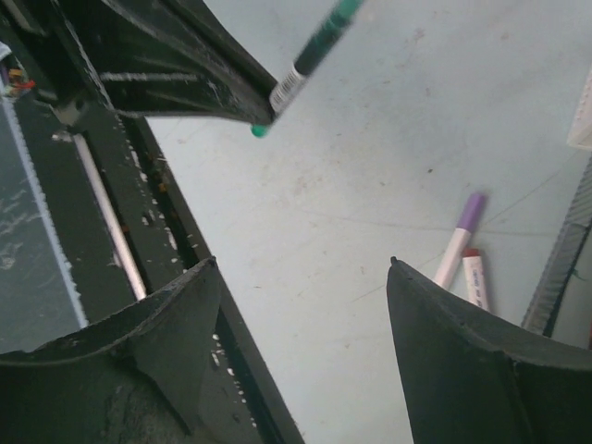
Side of the purple-capped pen at column 474, row 208 with respect to the end effector: left or right?
right
From the jaws, how far left or right is the green marker at column 321, row 43?
0.7 cm right
What advance is still needed to bring the fingertips level with the green marker at column 321, row 43?
approx. 6.7 cm
